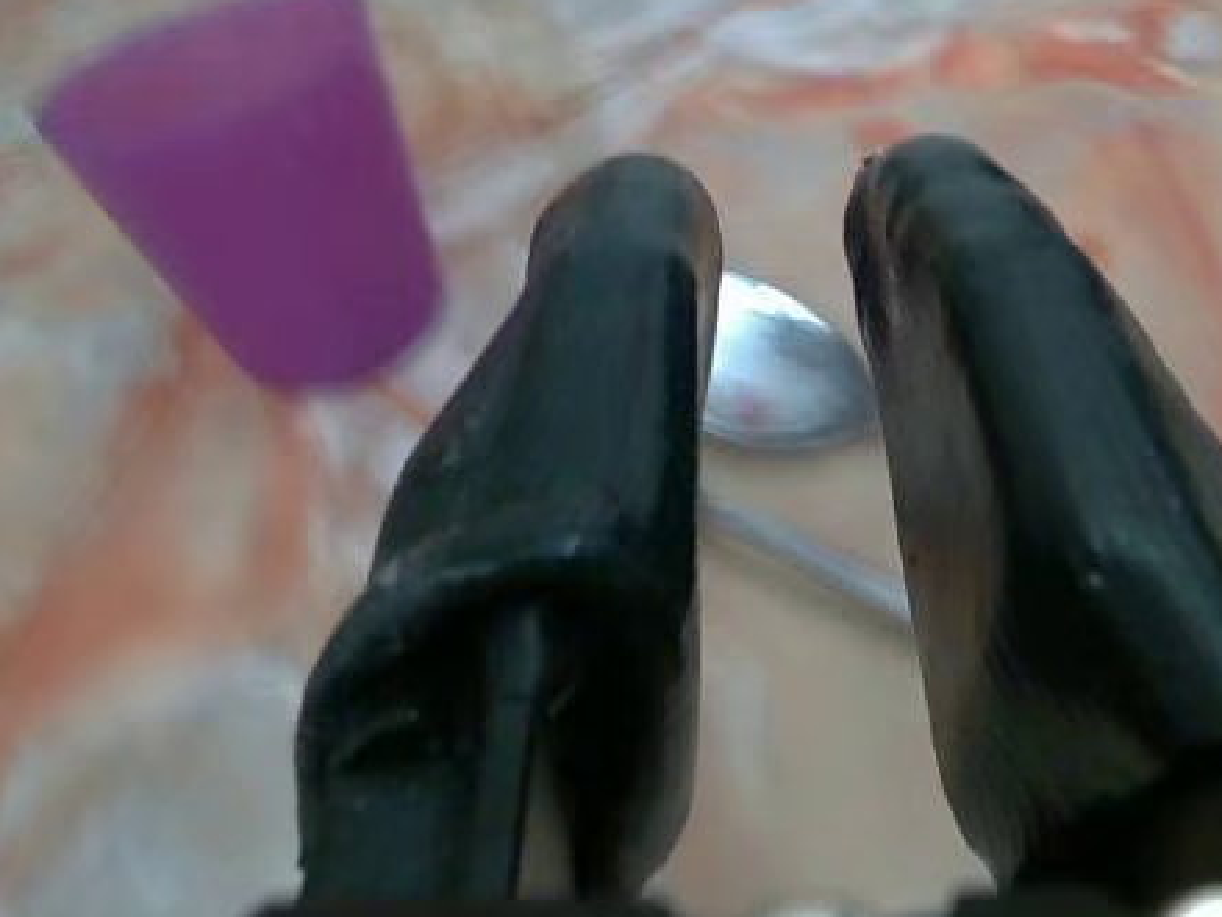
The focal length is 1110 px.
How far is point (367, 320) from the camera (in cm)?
27.1
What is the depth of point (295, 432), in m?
0.273
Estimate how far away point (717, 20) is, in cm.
42.0
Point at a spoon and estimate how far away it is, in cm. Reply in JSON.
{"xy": [781, 398], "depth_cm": 22.6}
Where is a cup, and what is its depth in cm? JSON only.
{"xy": [231, 134], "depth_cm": 22.8}
